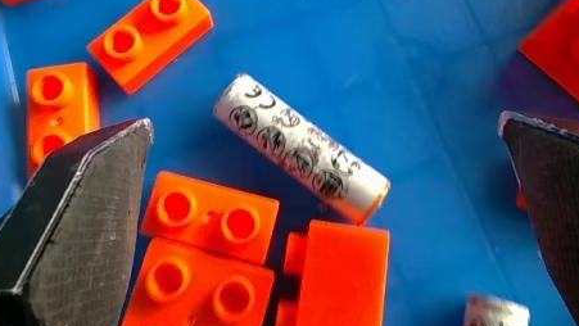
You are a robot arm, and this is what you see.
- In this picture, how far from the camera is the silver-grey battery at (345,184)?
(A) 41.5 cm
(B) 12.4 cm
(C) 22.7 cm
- (B)
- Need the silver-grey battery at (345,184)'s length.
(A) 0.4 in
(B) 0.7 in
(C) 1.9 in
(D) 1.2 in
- (C)
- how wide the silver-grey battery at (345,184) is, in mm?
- 13 mm
